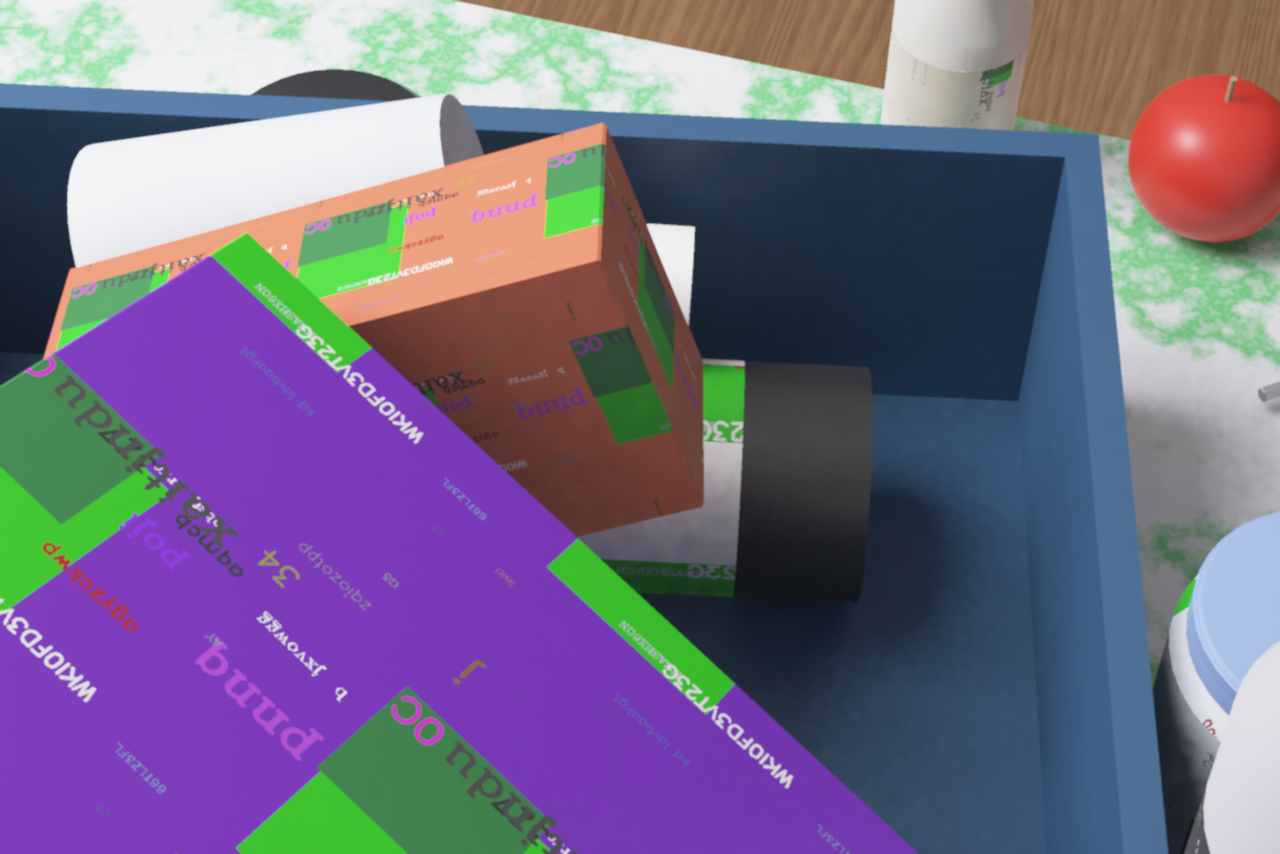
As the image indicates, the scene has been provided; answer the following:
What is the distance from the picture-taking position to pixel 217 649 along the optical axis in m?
0.596

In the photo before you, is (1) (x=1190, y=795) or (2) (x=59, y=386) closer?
(2) (x=59, y=386)

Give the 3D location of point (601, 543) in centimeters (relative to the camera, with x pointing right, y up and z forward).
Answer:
(-1.2, -3.6, 82.9)

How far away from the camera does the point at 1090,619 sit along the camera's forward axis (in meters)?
0.750

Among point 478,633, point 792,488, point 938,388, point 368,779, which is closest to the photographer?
point 368,779

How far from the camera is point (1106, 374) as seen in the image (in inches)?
30.95

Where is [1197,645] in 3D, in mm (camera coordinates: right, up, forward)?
(151, -59, 725)

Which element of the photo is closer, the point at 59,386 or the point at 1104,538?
the point at 59,386

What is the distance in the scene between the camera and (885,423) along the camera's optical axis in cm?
92.7

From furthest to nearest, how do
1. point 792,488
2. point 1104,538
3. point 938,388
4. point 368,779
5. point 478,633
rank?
1. point 938,388
2. point 792,488
3. point 1104,538
4. point 478,633
5. point 368,779

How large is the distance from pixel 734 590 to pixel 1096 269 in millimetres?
151

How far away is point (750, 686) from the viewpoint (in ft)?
2.798

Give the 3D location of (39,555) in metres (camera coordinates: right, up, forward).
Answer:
(-0.132, -0.028, 0.588)

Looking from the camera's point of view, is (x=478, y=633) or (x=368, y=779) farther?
(x=478, y=633)

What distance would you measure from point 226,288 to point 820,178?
25.6 cm

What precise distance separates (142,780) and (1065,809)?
317 millimetres

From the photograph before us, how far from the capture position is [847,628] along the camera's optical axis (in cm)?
86.9

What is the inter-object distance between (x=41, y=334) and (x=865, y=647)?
1.013 feet

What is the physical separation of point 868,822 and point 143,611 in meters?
0.188

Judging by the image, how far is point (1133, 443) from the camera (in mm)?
928

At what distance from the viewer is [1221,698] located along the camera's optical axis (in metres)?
0.718

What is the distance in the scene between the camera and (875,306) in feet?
2.962

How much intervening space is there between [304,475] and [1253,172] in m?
0.445
